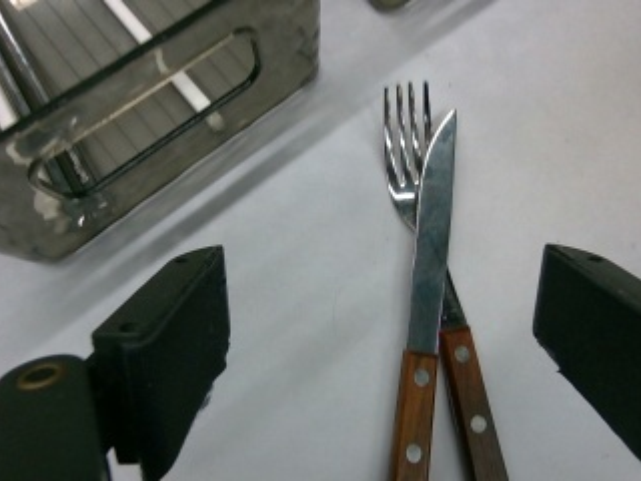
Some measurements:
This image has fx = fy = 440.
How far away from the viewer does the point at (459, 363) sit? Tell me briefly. 6.6 inches or so.
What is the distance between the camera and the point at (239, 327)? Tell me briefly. I'd say 7.1 inches.
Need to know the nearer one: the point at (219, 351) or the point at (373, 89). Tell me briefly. Pretty sure it's the point at (219, 351).
